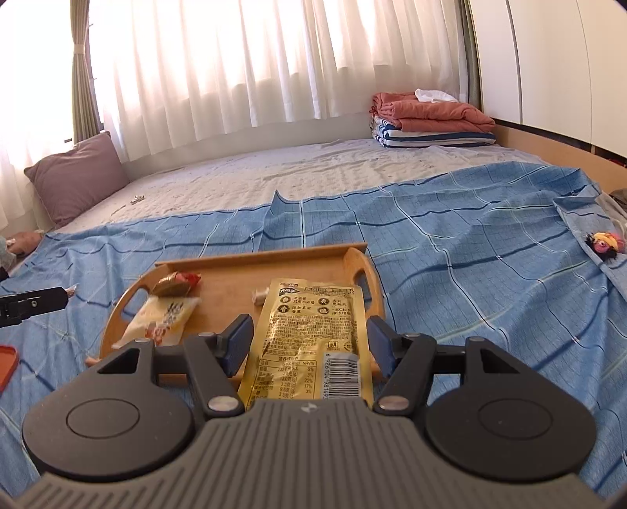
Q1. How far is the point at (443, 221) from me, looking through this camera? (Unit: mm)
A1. 522

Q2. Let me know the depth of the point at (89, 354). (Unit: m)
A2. 0.310

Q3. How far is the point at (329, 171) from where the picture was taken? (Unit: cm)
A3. 98.4

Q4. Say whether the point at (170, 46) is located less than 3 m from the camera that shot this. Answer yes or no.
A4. Yes.

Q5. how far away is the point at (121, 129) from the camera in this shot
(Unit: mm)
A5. 1433

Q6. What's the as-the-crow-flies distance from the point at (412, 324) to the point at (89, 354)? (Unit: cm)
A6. 43.8

